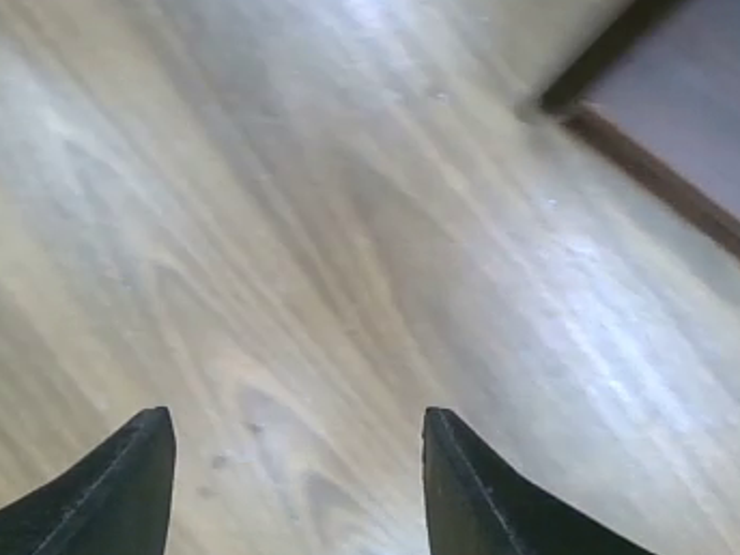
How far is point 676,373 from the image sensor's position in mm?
254

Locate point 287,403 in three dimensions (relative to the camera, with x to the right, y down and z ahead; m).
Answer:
(-0.026, 0.039, 0.259)

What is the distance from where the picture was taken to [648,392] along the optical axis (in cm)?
25.5

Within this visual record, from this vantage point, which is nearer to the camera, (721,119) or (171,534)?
(721,119)

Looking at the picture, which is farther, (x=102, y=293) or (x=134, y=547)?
(x=102, y=293)

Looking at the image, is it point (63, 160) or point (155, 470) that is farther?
point (63, 160)

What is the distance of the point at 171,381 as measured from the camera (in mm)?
259

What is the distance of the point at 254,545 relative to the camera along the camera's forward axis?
265mm

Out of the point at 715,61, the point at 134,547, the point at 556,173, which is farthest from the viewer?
the point at 556,173

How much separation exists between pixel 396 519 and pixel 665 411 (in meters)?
0.09

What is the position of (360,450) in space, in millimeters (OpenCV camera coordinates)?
(-3, 54, 260)

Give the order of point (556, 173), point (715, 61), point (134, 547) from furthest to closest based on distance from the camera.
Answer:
point (556, 173)
point (715, 61)
point (134, 547)

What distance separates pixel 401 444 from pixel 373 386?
0.066 ft

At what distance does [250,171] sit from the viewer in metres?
0.25

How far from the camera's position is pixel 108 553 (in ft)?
0.33

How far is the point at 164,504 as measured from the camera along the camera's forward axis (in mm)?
136

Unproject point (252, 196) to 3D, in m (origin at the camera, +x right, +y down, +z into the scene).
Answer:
(-0.035, -0.024, 0.252)

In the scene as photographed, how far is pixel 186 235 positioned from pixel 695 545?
0.599ft

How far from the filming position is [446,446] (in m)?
0.12

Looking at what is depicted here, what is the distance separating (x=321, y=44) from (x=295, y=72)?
0.035ft

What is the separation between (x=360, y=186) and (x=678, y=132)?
90mm

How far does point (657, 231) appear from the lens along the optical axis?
0.25 meters
